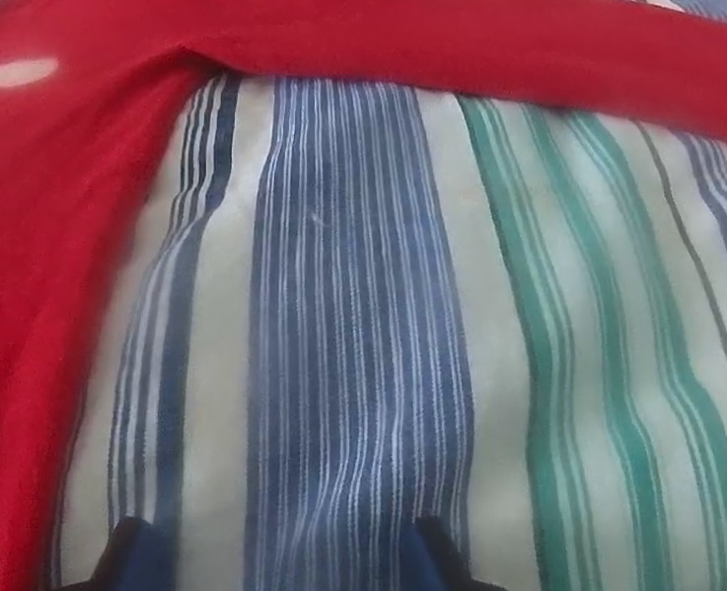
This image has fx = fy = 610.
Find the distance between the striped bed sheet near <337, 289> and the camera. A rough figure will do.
15 centimetres

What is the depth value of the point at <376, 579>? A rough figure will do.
11 centimetres

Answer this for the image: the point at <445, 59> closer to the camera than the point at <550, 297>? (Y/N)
N

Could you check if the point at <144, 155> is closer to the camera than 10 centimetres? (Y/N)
N

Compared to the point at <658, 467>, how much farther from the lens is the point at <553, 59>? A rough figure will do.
10 centimetres

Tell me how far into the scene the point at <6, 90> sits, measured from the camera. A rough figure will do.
26 centimetres

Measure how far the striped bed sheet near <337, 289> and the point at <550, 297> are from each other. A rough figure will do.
5 centimetres

